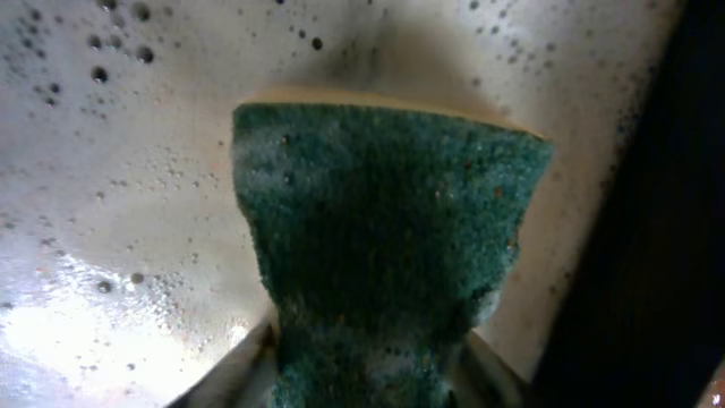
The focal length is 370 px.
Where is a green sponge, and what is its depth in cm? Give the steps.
Location: (385, 227)
Edges: (256, 253), (517, 253)
Span in pixels = 517 - 256 = 261 px
Actual span ≈ 5.2 cm
Distance from the camera = focal length × actual span / span in pixels = 370 × 5.2 / 261 = 7.4 cm
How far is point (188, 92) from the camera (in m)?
0.08
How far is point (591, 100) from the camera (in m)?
0.09
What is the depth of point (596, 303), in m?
0.10
